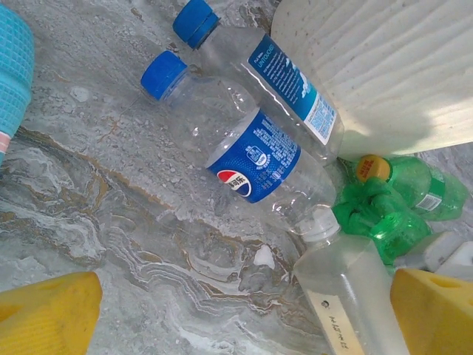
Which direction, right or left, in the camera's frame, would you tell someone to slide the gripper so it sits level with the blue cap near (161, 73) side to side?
Left.
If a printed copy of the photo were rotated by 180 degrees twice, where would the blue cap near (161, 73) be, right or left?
Left.
